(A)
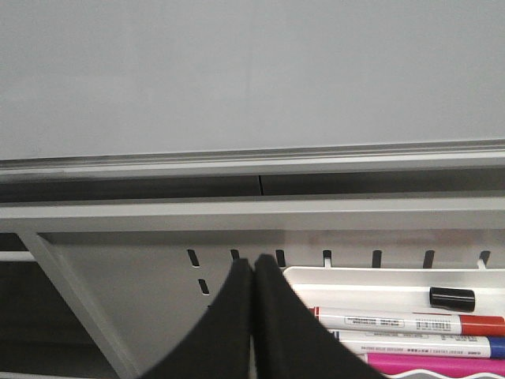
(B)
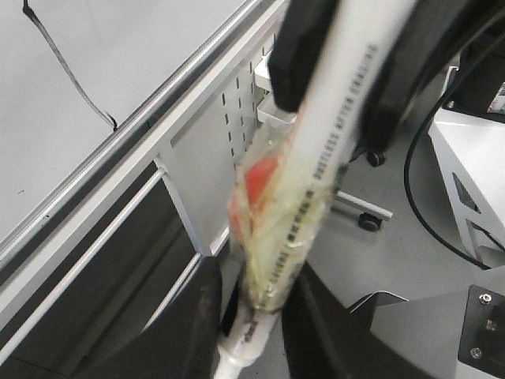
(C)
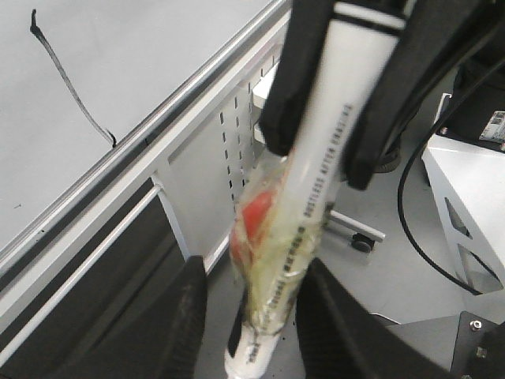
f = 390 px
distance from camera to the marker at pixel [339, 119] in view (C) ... 8.8 cm
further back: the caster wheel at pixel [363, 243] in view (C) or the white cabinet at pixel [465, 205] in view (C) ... the caster wheel
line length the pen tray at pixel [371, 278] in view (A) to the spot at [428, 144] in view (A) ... 14.3 cm
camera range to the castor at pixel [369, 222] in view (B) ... 122.1 cm
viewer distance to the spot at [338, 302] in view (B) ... 8.7 cm
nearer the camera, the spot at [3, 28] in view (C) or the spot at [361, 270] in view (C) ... the spot at [3, 28] in view (C)
